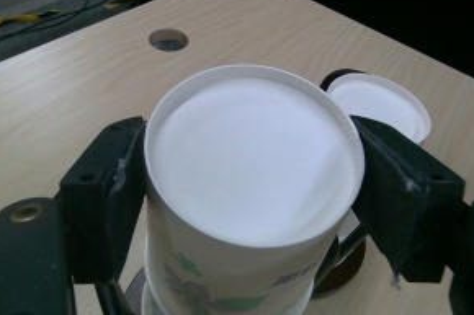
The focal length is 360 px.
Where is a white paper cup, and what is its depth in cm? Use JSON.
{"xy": [252, 147], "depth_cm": 8.6}
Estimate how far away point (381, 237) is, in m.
0.082
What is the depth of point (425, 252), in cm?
7.1
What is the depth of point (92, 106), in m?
0.351
